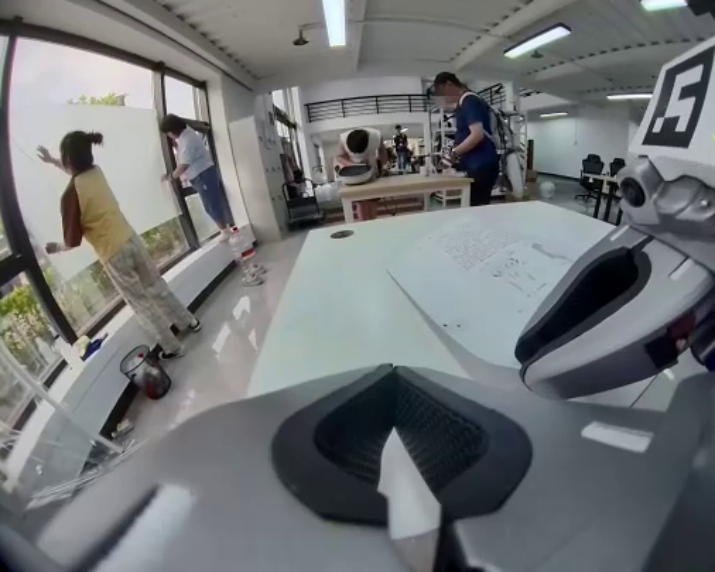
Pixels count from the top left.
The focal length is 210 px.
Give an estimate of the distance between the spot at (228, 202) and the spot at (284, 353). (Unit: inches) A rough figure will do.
Around 137 in.
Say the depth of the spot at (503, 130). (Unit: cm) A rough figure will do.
Around 114 cm.
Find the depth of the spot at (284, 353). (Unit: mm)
Around 214 mm.
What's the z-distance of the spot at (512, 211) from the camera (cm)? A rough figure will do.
Around 51 cm.
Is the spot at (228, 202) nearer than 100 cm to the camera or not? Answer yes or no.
No.
